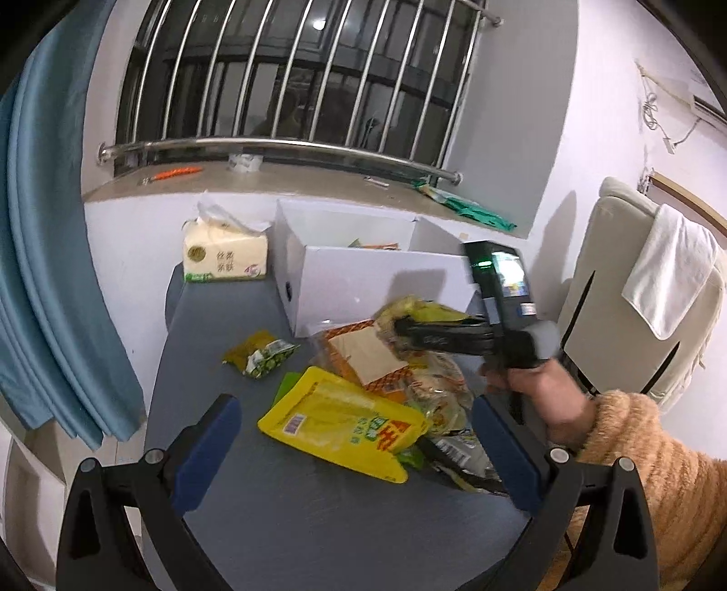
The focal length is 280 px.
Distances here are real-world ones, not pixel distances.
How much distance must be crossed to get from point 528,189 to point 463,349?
788 mm

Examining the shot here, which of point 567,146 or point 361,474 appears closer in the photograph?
point 361,474

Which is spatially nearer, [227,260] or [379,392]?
[379,392]

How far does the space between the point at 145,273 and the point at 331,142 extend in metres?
0.737

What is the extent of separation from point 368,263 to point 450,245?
22.9 centimetres

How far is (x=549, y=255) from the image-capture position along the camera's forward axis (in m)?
0.832

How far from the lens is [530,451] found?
6.7 centimetres

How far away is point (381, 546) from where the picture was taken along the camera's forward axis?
0.524 ft

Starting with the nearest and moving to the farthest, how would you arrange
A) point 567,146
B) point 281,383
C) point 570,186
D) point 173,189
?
1. point 281,383
2. point 173,189
3. point 567,146
4. point 570,186

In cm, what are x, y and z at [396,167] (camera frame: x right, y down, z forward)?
(15.7, -60.7, 102.9)

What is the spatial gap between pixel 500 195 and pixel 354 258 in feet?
2.658

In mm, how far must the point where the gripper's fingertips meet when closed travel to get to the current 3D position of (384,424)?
96

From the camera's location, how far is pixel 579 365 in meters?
0.783

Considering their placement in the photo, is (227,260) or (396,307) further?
(227,260)

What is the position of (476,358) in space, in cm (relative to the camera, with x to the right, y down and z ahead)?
(17.6, 6.4, 38.6)

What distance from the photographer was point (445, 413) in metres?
0.250

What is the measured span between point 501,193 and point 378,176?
49.5cm

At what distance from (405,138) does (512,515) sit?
112.4 cm

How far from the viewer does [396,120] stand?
854 millimetres

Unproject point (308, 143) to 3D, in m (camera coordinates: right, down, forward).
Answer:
(-0.162, -0.561, 0.783)

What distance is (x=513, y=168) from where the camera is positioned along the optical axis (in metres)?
0.750

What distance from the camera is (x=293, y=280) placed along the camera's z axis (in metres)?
0.319

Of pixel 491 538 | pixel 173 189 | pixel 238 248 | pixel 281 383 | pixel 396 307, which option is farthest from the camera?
pixel 173 189

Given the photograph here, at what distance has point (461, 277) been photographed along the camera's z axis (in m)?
0.390

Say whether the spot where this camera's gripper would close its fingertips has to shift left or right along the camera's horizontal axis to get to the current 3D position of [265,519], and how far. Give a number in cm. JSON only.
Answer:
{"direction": "left", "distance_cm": 6.9}

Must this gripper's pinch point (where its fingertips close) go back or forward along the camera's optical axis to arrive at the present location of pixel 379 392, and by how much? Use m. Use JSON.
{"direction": "forward", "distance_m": 0.116}

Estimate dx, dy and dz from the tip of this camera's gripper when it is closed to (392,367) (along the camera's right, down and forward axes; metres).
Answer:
(0.034, 0.016, 0.135)
